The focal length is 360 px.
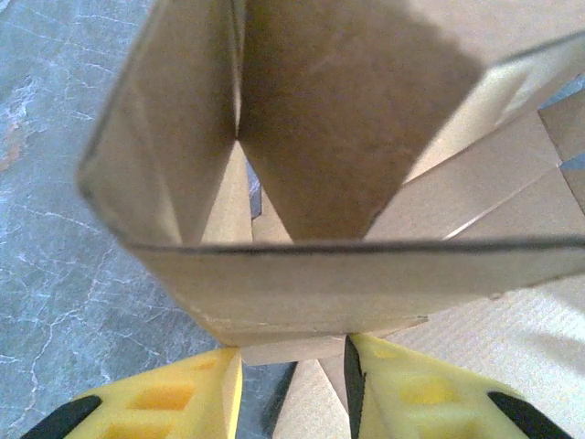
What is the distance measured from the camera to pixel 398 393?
0.066 meters

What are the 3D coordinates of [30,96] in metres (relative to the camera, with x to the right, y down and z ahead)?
(-0.110, -0.053, 0.152)

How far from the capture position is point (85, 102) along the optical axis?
15.8 centimetres

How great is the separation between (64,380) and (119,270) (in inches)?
1.83

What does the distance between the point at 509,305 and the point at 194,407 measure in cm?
19.0

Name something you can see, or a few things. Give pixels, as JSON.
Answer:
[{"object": "paper box", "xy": [320, 136]}]

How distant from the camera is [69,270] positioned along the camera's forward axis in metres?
0.146

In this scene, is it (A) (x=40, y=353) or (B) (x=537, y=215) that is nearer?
(A) (x=40, y=353)

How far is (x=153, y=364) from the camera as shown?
0.488 ft

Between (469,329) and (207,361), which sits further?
(469,329)

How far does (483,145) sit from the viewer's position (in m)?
0.205

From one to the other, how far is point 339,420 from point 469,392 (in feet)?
0.379

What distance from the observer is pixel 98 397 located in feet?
0.216

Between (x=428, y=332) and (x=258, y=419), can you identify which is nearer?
(x=258, y=419)

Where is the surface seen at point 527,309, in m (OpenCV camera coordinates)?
(0.131, 0.049, 0.194)

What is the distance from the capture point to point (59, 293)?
14.4 centimetres

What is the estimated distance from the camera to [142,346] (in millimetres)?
149
